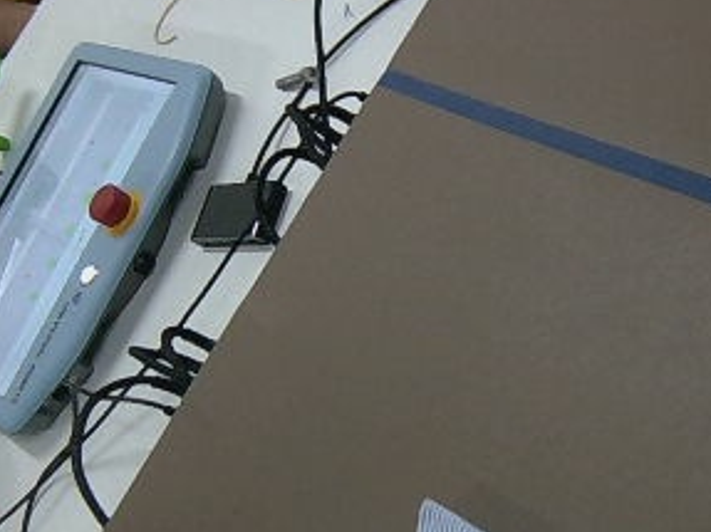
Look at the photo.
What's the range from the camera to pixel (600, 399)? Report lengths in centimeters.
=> 42.3 cm.
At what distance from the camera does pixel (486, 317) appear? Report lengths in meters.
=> 0.481 m.
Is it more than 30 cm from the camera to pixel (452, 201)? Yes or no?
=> Yes.
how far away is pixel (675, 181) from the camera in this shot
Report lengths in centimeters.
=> 44.6 cm.
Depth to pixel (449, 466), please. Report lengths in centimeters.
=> 45.8 cm.
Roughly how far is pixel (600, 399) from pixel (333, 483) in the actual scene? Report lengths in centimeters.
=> 13.4 cm.
